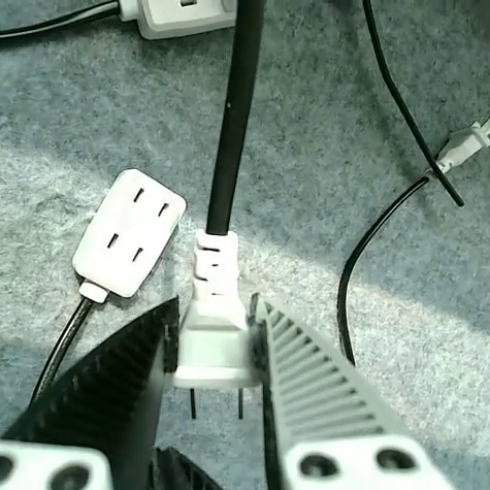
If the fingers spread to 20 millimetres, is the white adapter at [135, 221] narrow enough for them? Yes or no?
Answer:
No.
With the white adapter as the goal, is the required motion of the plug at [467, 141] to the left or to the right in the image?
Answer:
left
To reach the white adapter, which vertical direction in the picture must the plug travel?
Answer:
down
